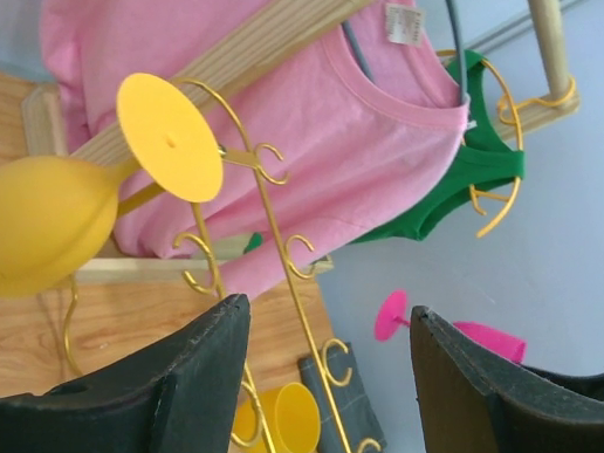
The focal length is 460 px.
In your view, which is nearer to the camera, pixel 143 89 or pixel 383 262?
pixel 143 89

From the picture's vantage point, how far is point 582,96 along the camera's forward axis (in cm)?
77.4

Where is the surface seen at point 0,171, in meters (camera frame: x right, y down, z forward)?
(-0.179, -0.032, 0.282)

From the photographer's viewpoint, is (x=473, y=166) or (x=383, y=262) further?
(x=383, y=262)

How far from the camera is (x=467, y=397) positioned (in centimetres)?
8.1

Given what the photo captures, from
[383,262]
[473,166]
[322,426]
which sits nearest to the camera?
[473,166]

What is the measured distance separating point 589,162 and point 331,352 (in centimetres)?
58.1

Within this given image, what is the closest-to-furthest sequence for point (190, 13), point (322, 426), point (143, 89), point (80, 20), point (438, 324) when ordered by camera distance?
point (438, 324) → point (143, 89) → point (190, 13) → point (80, 20) → point (322, 426)

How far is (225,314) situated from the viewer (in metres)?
0.123

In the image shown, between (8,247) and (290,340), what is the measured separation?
24.35 inches

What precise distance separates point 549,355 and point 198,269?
0.627 metres

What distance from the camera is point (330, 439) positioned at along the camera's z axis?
30.99 inches

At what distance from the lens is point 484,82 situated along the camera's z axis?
0.783 metres

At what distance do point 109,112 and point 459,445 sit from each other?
53.5cm

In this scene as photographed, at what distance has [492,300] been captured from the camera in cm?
83.9

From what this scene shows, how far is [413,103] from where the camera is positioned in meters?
0.427

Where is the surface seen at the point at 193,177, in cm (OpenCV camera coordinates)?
(-5.9, -2.7, 25.6)

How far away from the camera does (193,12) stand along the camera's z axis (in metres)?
0.449

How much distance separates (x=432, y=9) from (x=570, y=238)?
0.454m

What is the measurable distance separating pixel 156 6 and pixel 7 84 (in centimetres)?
25.6

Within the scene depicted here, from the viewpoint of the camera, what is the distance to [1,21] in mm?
546

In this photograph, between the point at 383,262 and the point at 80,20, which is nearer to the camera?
the point at 80,20

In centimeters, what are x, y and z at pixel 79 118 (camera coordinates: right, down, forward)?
(-27.7, -13.3, 58.9)
